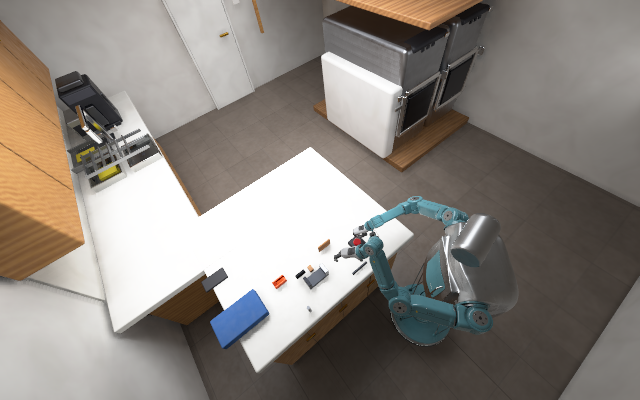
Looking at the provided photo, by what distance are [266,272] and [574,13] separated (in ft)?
11.057

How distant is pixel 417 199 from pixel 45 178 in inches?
82.22

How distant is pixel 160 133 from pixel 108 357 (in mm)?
3654

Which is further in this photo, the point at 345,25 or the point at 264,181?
the point at 345,25

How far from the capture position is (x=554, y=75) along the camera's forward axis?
253.6 cm

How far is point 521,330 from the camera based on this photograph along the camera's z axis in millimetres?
2102

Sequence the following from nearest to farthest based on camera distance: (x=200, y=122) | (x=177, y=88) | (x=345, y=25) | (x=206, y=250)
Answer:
(x=206, y=250) → (x=345, y=25) → (x=177, y=88) → (x=200, y=122)

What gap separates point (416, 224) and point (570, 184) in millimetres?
1814

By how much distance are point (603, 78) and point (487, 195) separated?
137.1cm

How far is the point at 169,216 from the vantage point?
203.0 centimetres

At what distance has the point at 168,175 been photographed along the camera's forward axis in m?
2.302

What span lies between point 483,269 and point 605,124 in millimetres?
2702

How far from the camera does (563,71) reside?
2.466 meters

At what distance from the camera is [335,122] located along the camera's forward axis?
3.609m

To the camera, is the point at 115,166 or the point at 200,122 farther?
the point at 200,122

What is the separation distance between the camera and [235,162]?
362.6cm

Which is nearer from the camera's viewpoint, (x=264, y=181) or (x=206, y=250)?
(x=206, y=250)

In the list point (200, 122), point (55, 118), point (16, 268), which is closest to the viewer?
point (16, 268)

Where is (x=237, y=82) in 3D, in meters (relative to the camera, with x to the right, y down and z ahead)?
(-1.423, -2.027, 4.341)

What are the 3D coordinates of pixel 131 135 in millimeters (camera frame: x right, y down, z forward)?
(-1851, -633, 2471)

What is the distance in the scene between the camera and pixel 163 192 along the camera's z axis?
2.188 m

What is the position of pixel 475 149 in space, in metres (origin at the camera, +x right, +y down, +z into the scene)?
(2.021, -0.656, 3.270)

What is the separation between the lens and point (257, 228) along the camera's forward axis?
1.875m
